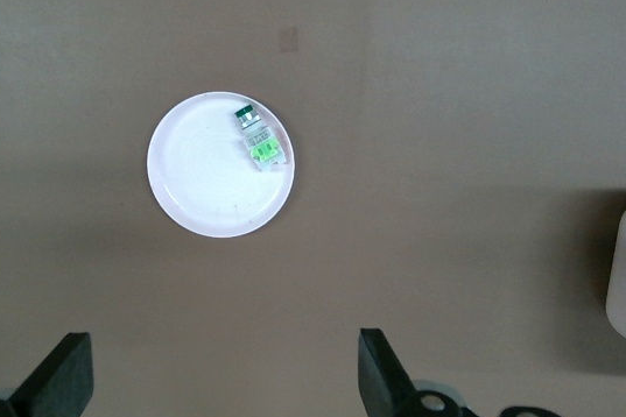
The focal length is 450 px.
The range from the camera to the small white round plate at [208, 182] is 23in.
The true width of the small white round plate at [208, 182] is 7in.
